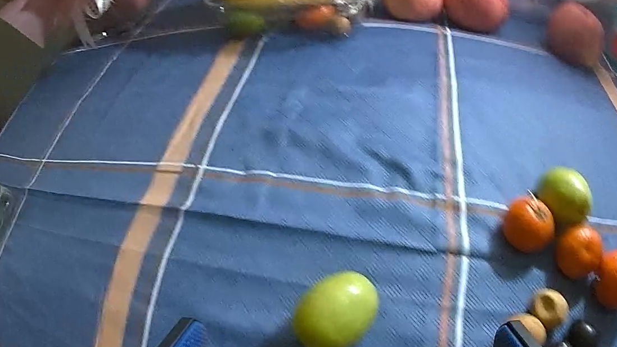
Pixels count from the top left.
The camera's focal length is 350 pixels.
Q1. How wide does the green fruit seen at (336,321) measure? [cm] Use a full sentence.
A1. The green fruit seen at (336,321) is roughly 5.0 cm across.

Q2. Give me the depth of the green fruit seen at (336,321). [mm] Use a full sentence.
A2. The depth of the green fruit seen at (336,321) is 166 mm.

